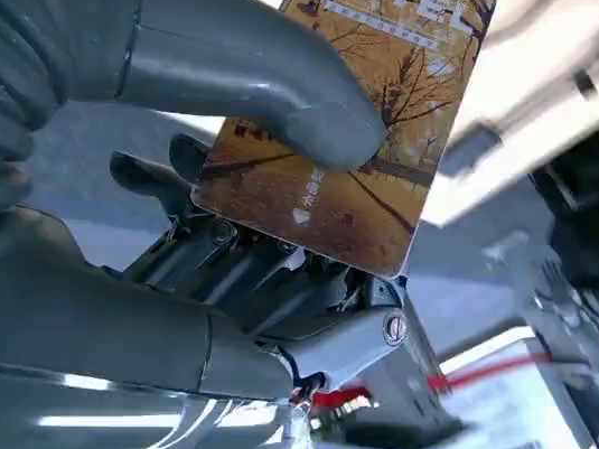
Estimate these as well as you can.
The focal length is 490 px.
distance camera to the spot at pixel (401, 220) - 12.0 cm
distance the spot at pixel (401, 220) to the spot at pixel (378, 435) - 136.8 cm
more remote of the spot at pixel (410, 212) and the spot at pixel (597, 352) - the spot at pixel (597, 352)
depth reading for the spot at pixel (542, 286) - 194.5 cm
depth reading for the spot at pixel (506, 166) - 57.5 cm
the spot at pixel (378, 435) depth estimate - 134.0 cm
